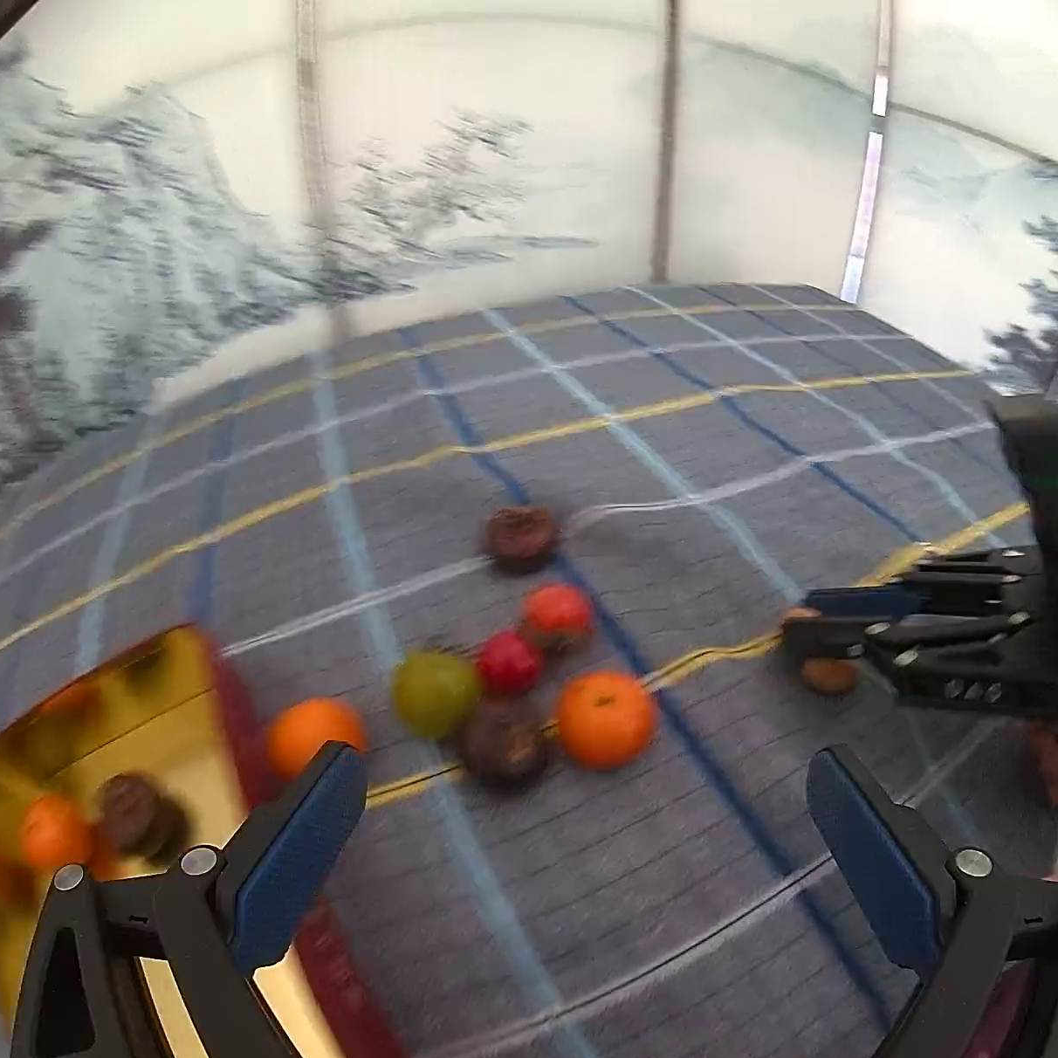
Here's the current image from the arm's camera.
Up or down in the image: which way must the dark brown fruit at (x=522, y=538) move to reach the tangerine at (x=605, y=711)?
Down

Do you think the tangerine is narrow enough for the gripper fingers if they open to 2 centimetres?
Nope

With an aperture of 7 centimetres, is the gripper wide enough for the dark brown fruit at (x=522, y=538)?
Yep

